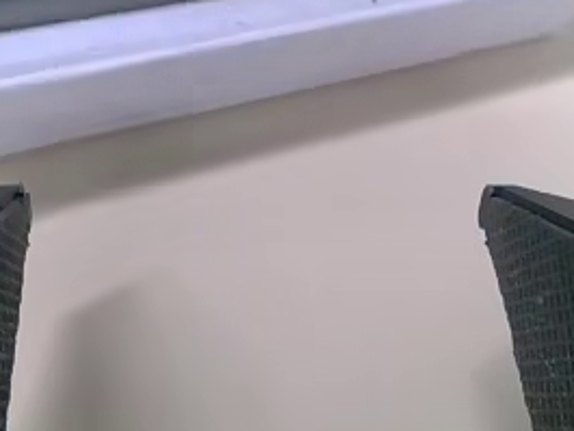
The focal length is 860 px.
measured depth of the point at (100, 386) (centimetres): 12.1
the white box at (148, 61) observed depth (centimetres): 12.1
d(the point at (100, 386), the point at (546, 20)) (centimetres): 11.4
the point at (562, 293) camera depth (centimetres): 8.8
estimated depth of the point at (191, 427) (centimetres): 12.3
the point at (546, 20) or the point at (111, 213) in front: point at (111, 213)
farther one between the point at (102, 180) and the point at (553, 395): point at (102, 180)
